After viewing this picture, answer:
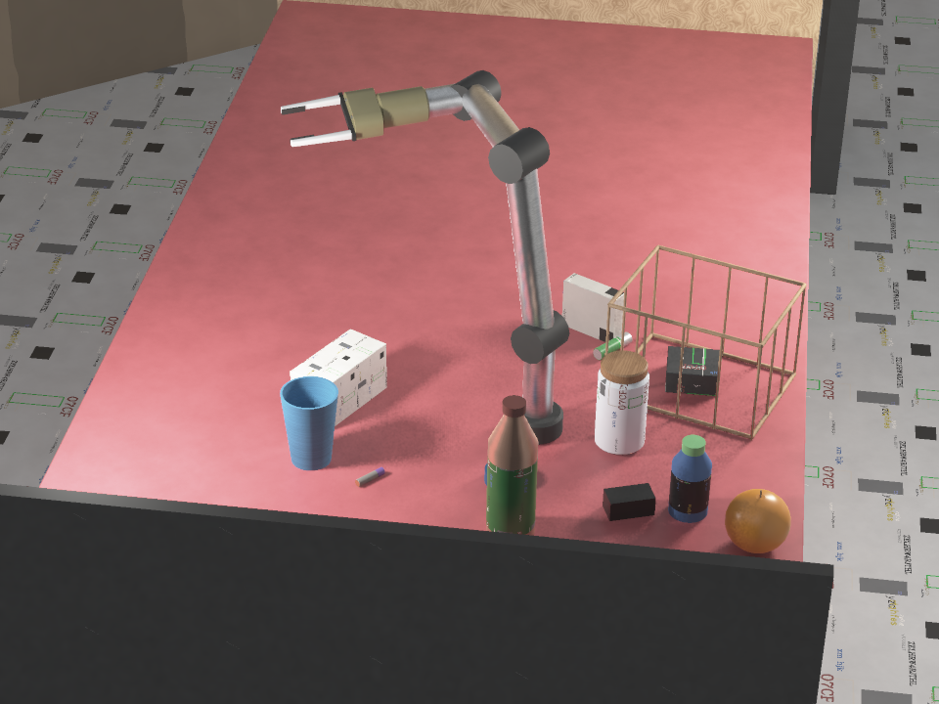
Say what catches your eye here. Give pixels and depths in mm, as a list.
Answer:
- battery (612, 345): 3180 mm
- block (629, 502): 2852 mm

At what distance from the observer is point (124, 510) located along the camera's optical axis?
2430mm

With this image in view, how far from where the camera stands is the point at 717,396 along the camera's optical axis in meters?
3.006

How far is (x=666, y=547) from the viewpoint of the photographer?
282.0cm

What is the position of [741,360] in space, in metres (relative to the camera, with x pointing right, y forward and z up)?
(0.393, 3.173, -0.012)

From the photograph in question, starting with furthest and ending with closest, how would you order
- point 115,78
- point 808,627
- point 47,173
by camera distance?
point 115,78
point 47,173
point 808,627

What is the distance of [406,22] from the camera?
13.499 ft

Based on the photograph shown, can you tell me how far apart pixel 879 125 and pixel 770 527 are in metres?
2.631

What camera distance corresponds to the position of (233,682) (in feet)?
8.364

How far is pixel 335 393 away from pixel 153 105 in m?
2.484

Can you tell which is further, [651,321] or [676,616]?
[651,321]

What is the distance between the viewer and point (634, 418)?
2.946 m

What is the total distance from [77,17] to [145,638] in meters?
2.963

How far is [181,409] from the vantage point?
10.037 feet

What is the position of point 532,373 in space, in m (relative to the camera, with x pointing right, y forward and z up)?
(0.085, 2.951, -0.028)

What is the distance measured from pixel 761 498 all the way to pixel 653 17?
1.550 metres

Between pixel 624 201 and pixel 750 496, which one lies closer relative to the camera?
pixel 750 496

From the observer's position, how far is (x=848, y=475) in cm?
405.6
